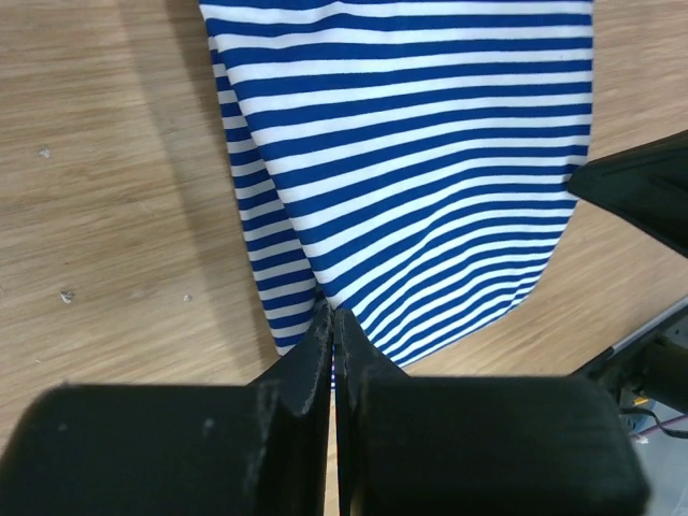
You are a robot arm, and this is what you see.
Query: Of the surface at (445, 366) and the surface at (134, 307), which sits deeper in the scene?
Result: the surface at (445, 366)
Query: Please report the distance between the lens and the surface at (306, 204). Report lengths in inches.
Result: 6.3 inches
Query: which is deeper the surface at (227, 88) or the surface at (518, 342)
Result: the surface at (518, 342)
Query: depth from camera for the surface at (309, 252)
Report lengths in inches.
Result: 6.5 inches
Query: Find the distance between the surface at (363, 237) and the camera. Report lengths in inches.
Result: 7.1 inches
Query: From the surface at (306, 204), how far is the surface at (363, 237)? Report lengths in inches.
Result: 1.3 inches
